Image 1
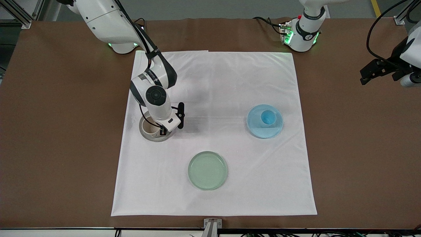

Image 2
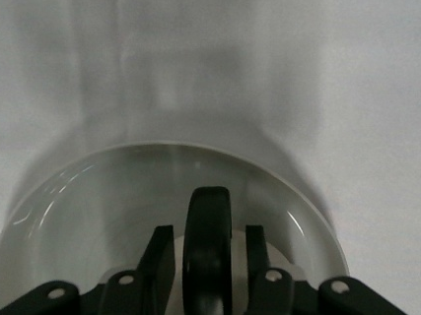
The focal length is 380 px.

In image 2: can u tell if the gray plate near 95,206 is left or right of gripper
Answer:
Confirmed: left.
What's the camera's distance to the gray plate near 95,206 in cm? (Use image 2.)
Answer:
That's 19.7 centimeters.
